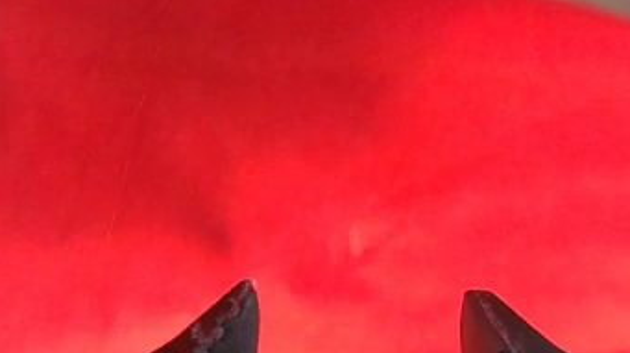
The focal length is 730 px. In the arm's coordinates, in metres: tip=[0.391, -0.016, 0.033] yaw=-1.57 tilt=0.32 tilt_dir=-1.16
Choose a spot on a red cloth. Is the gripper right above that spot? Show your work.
Red cloth: pixel (368, 135)
Going straight down, the gripper lands at: (335, 225)
Error right in the image ≈ 0.007 m
Error up in the image ≈ 0.024 m
Image right, in the arm's axes = (cos(yaw), sin(yaw)) = (cos(-1.57), sin(-1.57)) = (0.001, -1.000)
Image up, in the arm's axes = (-sin(yaw), cos(yaw)) = (1.000, 0.001)
Move = error right × image right + error up × image up = 0.007 × (0.001, -1.000) + 0.024 × (1.000, 0.001) = (0.024, -0.007) m
Goal = tip + move = (0.391, -0.016) + (0.024, -0.007) = (0.415, -0.023) m
Length of the move = √(0.024² + (-0.007)²) = 0.025 m
Lined up (within 0.02 m)? 0.025 ≥ 0.02, so no
